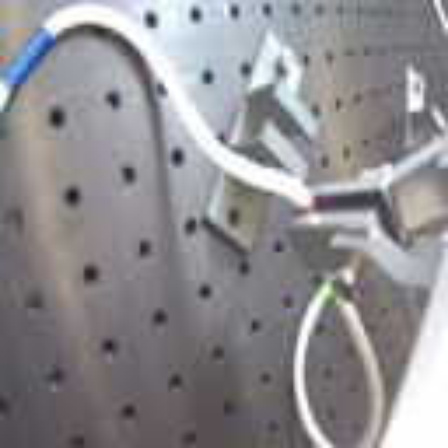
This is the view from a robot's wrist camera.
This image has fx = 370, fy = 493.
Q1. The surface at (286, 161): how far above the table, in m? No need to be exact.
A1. 0.03 m.

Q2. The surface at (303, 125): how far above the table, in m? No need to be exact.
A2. 0.03 m.

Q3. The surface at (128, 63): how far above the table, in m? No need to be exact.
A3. 0.00 m.

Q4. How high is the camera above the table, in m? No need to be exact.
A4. 0.14 m.

